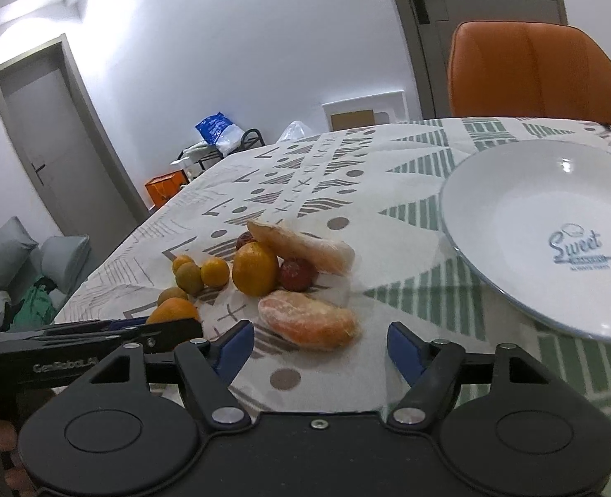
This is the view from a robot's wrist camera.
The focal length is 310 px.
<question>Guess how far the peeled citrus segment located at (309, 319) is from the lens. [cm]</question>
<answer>17</answer>
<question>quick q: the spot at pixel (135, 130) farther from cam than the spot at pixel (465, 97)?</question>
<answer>Yes</answer>
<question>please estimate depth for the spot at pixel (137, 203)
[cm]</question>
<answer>253</answer>
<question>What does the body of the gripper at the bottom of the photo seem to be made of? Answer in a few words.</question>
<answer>Mostly hard plastic</answer>
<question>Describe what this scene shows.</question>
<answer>A black gripper is at the edge of a table covered with a patterned white cloth. Small round fruits and pale orange pieces that look like peeled citrus are grouped in front of it, with a white plate to the right. Behind the table are a chair, white walls, doors and some bags.</answer>
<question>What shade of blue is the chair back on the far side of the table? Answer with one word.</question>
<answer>Brown</answer>
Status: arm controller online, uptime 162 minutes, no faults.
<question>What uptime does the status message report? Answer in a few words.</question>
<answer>162 minutes</answer>
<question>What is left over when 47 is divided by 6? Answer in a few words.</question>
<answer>A remainder of 5</answer>
